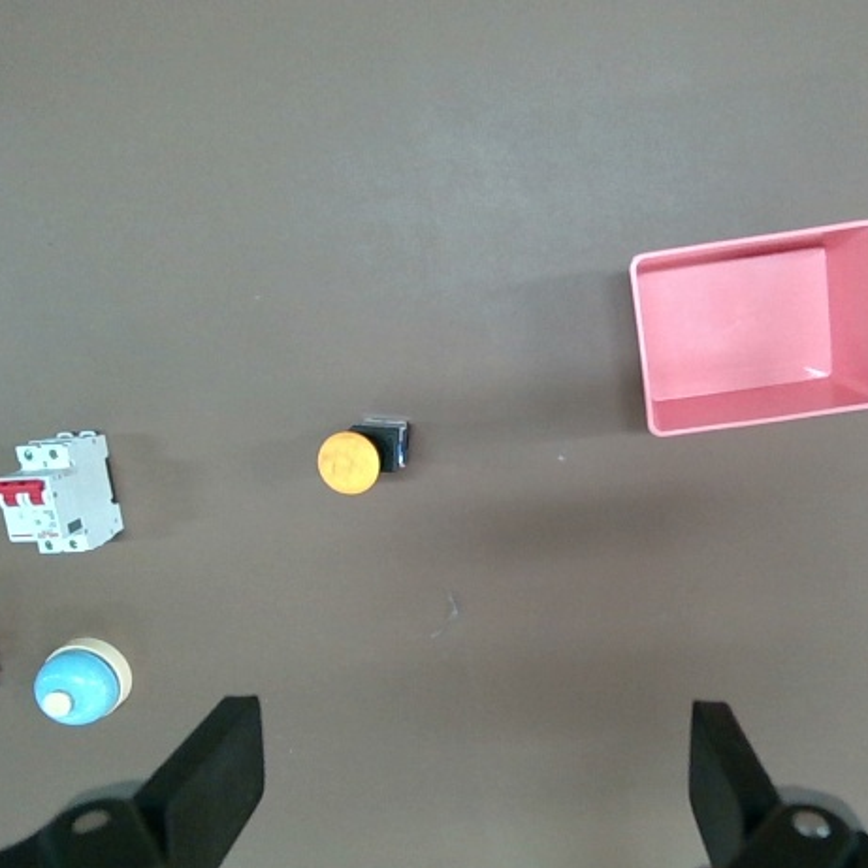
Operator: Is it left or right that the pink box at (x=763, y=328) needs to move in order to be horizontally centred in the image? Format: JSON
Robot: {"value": "left"}
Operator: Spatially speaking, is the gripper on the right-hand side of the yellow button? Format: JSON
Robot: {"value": true}
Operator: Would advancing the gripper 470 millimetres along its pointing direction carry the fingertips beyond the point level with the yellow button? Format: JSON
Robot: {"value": true}
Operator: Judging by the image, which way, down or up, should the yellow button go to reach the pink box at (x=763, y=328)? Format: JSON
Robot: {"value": "up"}
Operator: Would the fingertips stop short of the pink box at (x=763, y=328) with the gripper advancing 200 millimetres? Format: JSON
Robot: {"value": true}
